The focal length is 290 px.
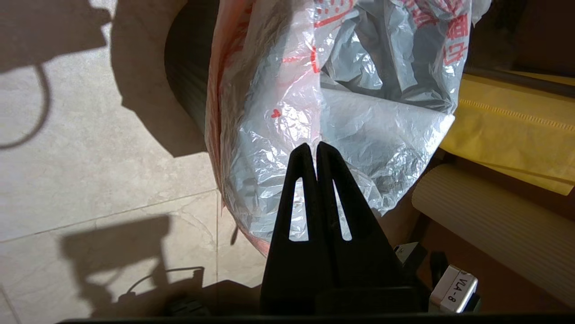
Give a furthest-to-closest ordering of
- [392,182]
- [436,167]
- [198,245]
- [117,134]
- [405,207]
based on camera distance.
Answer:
[405,207] → [436,167] → [198,245] → [117,134] → [392,182]

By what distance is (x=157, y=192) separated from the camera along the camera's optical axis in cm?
45.6

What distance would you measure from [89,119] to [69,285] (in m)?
0.262

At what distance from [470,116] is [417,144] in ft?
1.341

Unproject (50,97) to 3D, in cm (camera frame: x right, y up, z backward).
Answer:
(-26.7, 7.5, -32.9)

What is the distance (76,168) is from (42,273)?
0.548ft

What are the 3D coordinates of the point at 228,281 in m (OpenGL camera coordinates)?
(-0.130, -0.259, -0.647)

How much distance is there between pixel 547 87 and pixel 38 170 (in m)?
0.740

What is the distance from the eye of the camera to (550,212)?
0.603 meters

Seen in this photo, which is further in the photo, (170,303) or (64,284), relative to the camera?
(170,303)

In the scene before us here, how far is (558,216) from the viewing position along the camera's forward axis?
59.6cm

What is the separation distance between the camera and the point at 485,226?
0.651 metres

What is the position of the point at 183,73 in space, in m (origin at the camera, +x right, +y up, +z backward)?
(-0.121, 0.107, -0.342)

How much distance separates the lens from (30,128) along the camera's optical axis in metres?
0.330

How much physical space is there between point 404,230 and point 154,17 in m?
1.066

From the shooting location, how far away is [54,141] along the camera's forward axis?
348 millimetres

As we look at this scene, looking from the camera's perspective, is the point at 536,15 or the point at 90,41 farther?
the point at 536,15

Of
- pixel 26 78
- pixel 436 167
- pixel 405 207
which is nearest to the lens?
pixel 26 78

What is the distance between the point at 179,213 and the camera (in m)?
0.497

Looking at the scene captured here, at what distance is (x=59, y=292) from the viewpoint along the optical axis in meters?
0.432

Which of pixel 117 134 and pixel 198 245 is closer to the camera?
pixel 117 134

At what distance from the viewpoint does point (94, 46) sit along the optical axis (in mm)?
331
